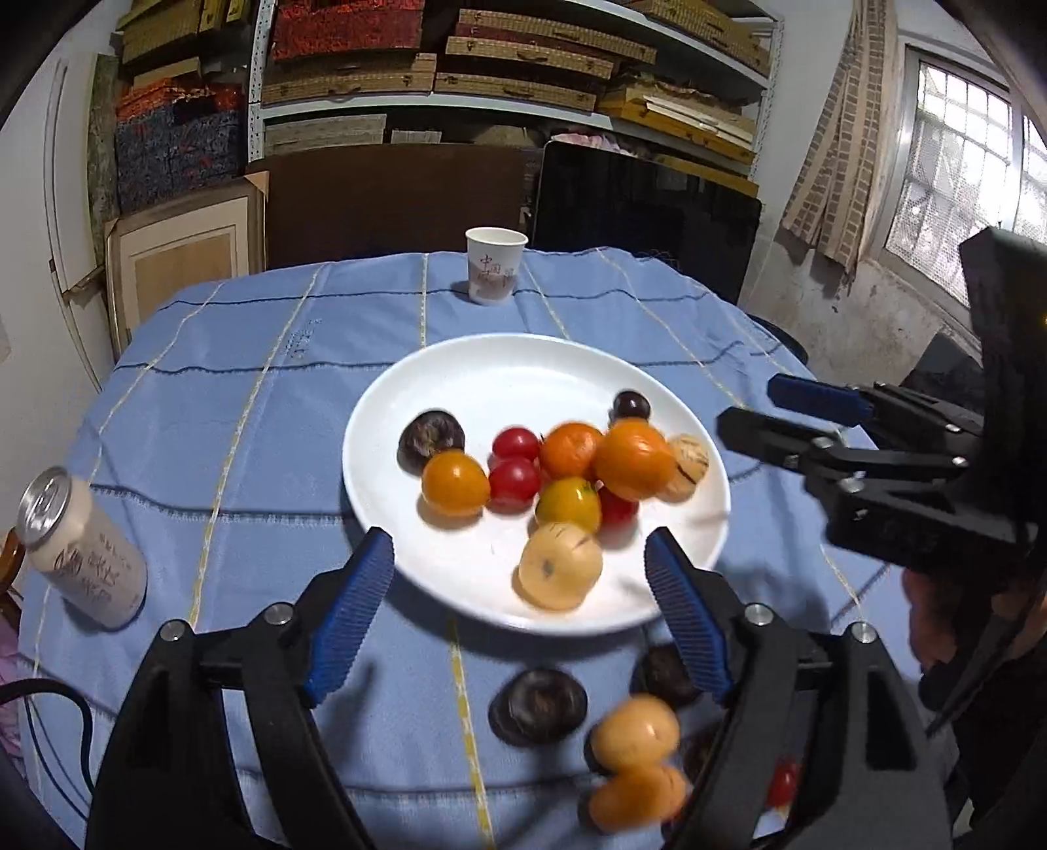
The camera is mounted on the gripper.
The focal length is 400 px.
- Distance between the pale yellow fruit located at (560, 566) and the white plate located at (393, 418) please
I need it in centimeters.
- 15.5 cm
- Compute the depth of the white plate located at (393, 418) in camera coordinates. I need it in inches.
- 10.6 in
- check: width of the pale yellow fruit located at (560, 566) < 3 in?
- yes
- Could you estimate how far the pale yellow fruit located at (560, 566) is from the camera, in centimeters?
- 18.4 cm
